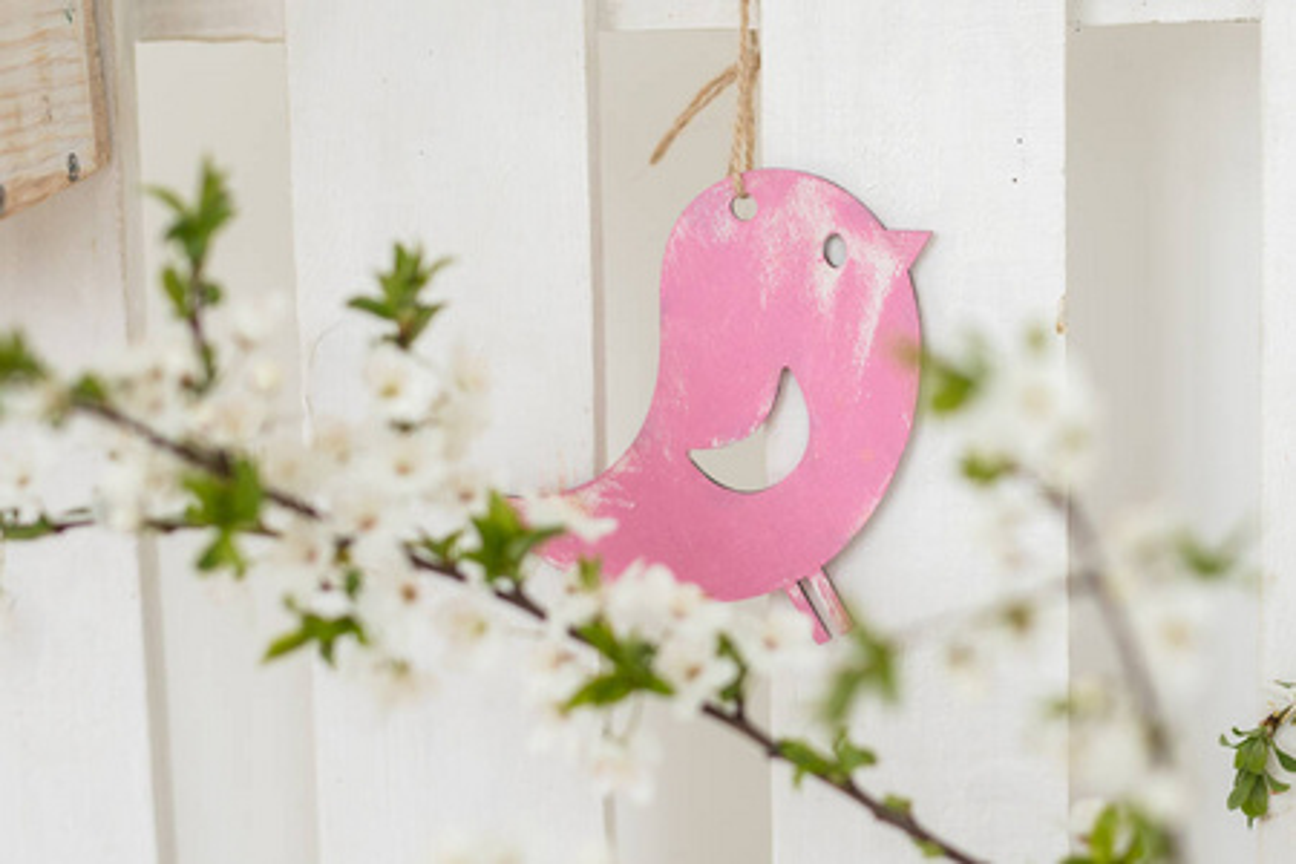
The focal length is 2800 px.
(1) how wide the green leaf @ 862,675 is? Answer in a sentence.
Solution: Measured across, the green leaf @ 862,675 comes to 1.1 centimeters.
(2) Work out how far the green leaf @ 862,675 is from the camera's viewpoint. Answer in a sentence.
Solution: The z-distance from the camera to the green leaf @ 862,675 is 48.3 centimeters.
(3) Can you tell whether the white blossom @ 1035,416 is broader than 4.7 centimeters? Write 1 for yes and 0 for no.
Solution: 0
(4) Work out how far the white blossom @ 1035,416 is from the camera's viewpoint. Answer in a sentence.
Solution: The white blossom @ 1035,416 sits 47.1 centimeters from the camera.
